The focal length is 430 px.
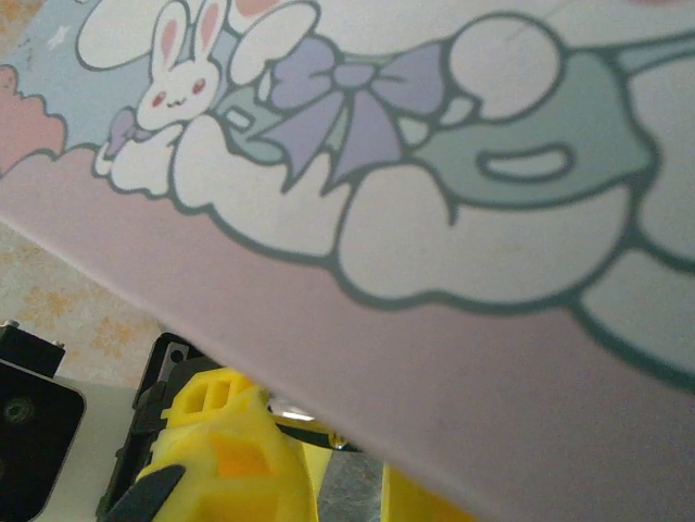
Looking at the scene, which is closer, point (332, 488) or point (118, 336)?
point (332, 488)

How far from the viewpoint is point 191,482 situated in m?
0.068

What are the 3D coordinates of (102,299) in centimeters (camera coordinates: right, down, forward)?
(-34.6, 5.8, 58.5)

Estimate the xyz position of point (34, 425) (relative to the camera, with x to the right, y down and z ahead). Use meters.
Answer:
(-0.104, 0.055, 0.138)

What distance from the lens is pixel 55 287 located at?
54.8 cm

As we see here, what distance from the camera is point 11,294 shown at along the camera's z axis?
20.30 inches

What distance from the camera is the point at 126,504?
0.206 feet

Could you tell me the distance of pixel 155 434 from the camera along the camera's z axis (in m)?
0.152

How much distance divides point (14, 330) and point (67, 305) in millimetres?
487

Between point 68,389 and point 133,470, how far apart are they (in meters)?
0.037

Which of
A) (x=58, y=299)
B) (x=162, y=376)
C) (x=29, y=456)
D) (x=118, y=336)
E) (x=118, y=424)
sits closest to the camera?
(x=29, y=456)

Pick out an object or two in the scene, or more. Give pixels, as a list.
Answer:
- bunny-print tin (434, 218)

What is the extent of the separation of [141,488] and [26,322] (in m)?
0.596

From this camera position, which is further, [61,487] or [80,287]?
[80,287]

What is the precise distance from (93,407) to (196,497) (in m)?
0.117

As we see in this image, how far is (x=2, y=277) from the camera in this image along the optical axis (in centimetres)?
51.0

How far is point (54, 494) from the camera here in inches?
5.52

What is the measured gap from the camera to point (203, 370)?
0.157 meters
